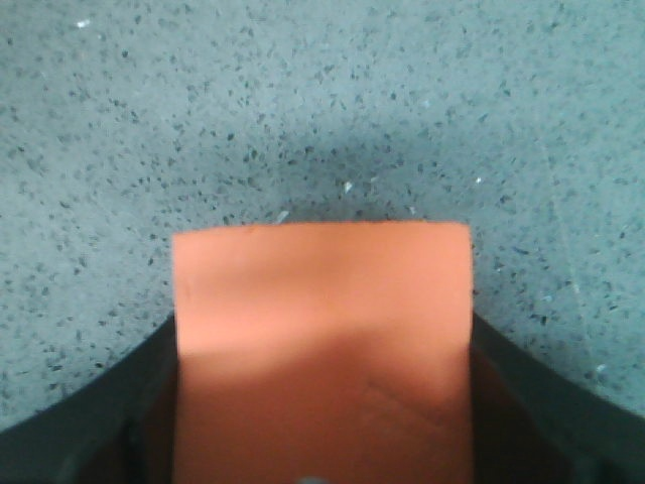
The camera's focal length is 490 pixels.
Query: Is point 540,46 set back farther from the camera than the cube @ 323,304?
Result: yes
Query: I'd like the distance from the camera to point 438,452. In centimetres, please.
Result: 9cm
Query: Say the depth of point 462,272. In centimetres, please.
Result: 9cm
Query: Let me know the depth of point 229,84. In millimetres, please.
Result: 171mm
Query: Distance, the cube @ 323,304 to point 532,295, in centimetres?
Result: 10cm
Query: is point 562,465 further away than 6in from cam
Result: no
